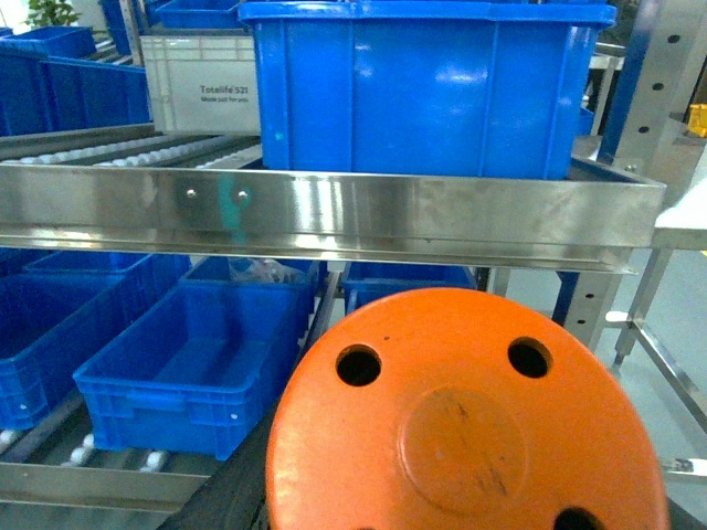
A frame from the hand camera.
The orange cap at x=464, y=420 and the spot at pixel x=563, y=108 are 44.2 cm apart.
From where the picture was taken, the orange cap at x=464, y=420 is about 7.6 cm away.
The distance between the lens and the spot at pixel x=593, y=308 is 67.1 cm.
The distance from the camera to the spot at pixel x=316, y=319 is 129.6 cm.
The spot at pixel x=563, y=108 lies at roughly 43.3 cm from the camera.
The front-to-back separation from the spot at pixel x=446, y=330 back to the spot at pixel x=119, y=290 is 109.1 cm.
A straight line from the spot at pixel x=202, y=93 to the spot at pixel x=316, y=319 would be 66.5 cm long.
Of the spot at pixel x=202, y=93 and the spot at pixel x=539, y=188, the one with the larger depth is the spot at pixel x=202, y=93.
